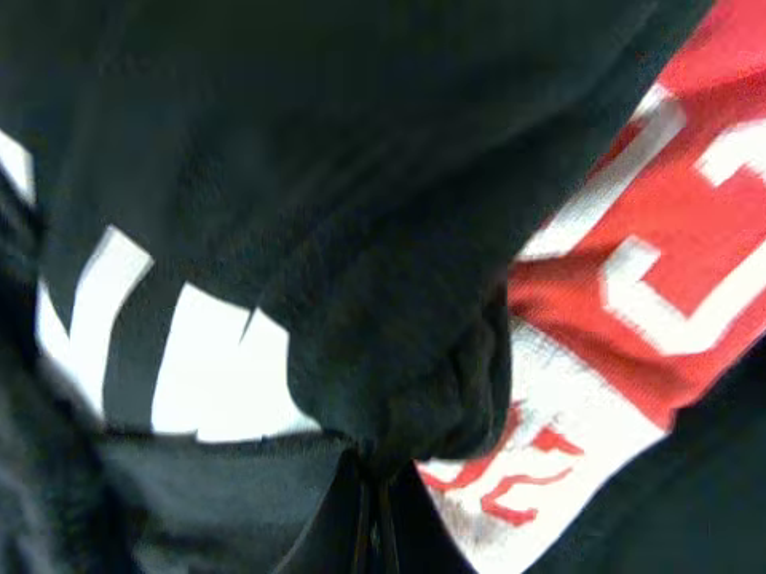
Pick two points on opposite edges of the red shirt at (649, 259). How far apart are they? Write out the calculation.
Physical size ≈ 5.0 cm
Endpoints: (574, 198), (753, 343)
Apparent size = √((753 - 574)² + (343 - 198)²) = 230 px
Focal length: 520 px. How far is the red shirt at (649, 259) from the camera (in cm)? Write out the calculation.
Depth = focal length · physical size / apparent size = 520 · 5.0 / 230 = 11.3 cm
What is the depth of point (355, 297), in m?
0.11
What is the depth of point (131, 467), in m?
0.14
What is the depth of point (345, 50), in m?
0.10
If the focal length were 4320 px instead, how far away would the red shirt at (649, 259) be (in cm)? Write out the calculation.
Depth = focal length · physical size / apparent size = 4320 · 5.0 / 230 = 93.9 cm
